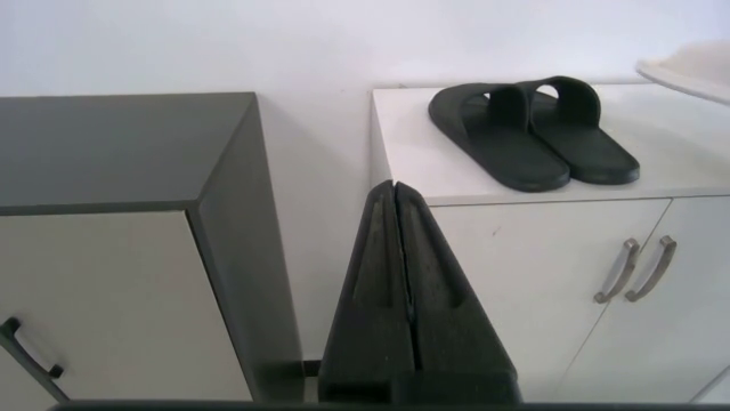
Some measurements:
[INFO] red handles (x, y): not in the image
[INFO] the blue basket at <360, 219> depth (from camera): not in the image
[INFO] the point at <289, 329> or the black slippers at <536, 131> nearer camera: the black slippers at <536, 131>
